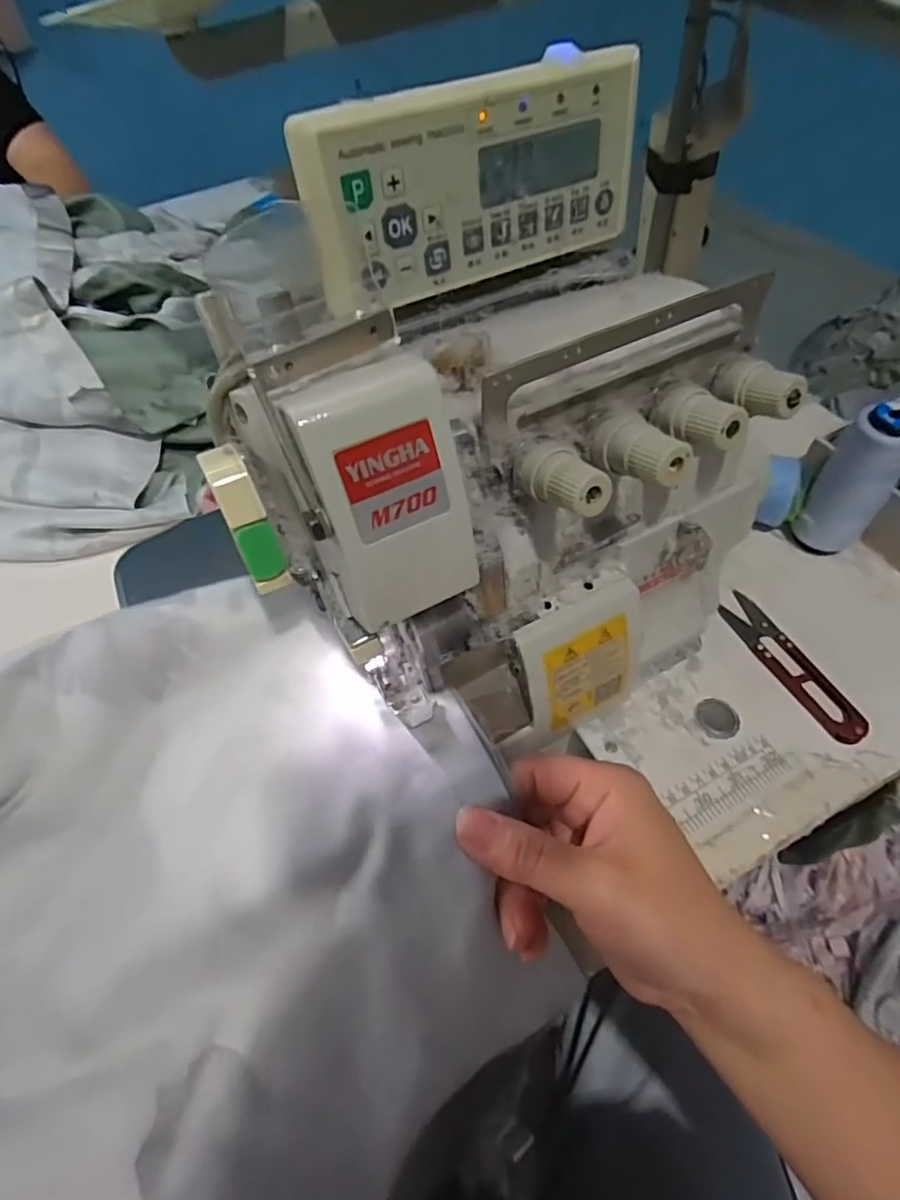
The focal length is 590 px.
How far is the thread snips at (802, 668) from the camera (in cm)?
38.1
